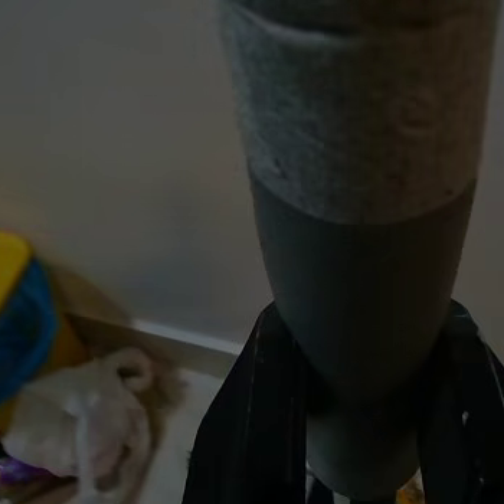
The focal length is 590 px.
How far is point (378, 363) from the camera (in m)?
0.074
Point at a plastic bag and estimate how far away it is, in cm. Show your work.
Pixel: (79, 424)
Edge pixels: (11, 421), (149, 427)
Size in the image = √((149 - 11)² + (427 - 421)²) = 138 px
Real size ≈ 18.6 cm
Distance from the camera = focal length × real size / size in the image = 590 × 18.6 / 138 = 79.5 cm
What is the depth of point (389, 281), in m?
0.064
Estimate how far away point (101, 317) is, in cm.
94.3
